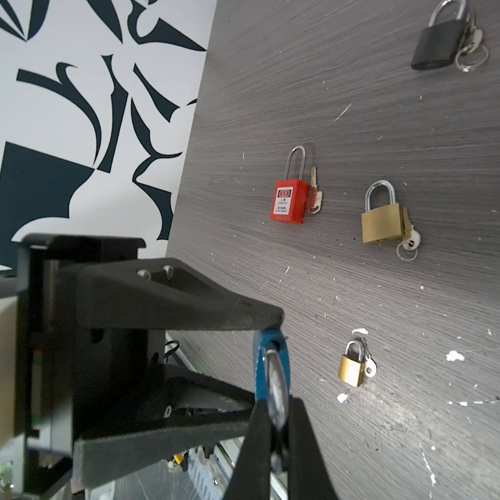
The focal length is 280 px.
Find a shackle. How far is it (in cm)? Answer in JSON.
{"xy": [378, 183], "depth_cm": 25.4}
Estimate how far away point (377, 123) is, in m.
0.27
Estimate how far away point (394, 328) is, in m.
0.23
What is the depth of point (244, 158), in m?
0.44
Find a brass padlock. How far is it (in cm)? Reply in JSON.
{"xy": [351, 368], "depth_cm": 24.6}
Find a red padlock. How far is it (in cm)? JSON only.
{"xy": [290, 188], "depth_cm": 32.3}
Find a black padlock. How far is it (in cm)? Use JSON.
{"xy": [440, 37], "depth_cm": 22.5}
